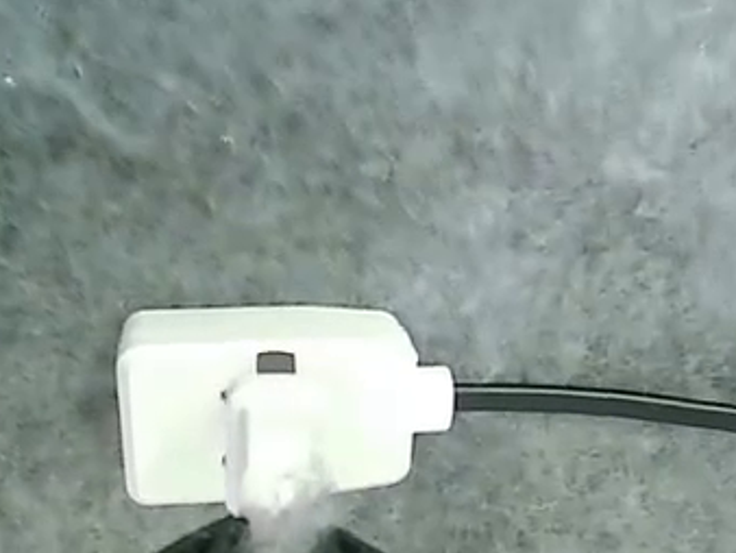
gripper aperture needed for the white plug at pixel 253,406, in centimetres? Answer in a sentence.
To fit around the white plug at pixel 253,406, the fingers should spread 5.6 cm.
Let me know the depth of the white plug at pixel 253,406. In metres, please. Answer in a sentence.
Looking through the camera, the white plug at pixel 253,406 is about 0.144 m away.
